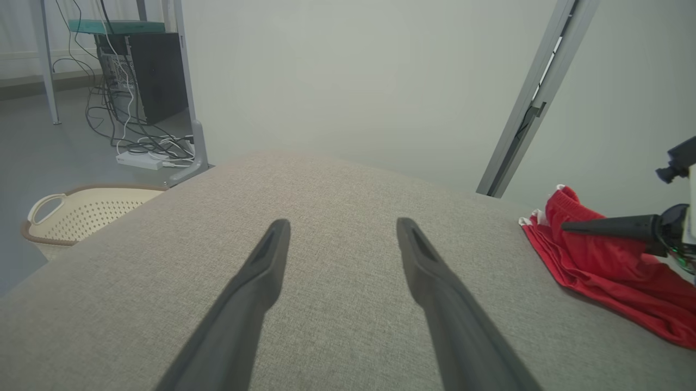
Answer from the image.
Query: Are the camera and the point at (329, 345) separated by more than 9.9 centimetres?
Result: Yes.
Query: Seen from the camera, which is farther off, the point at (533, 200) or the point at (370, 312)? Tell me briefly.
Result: The point at (533, 200), I'd say.
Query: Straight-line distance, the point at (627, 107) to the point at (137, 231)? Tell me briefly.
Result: Roughly 88.2 centimetres.
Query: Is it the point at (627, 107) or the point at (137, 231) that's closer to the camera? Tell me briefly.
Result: That's the point at (137, 231).
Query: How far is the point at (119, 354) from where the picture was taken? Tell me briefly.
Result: About 17.4 centimetres from the camera.
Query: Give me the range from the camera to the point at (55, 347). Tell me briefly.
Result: The depth is 17.4 centimetres.
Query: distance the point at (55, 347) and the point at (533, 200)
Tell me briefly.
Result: My estimate is 86.2 centimetres.
